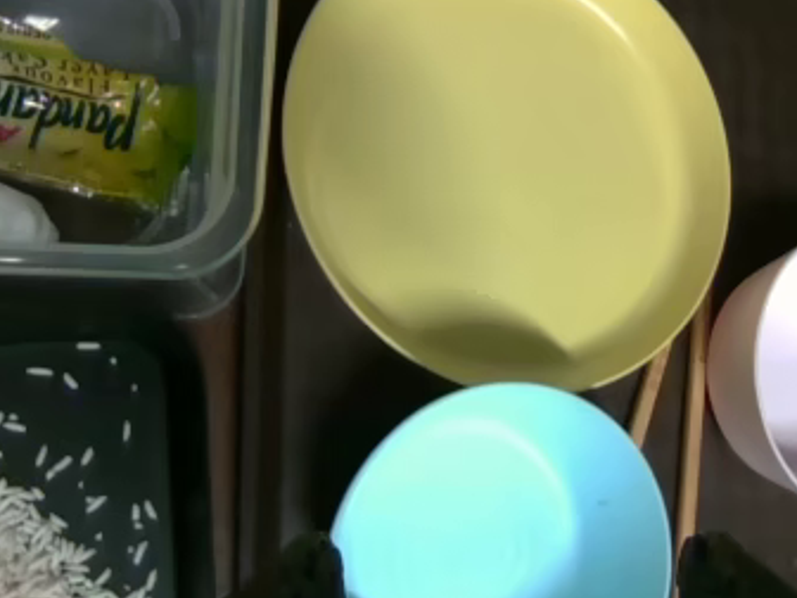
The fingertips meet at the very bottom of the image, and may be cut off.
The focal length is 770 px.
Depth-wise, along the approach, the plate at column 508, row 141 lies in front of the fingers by 23.5 centimeters.
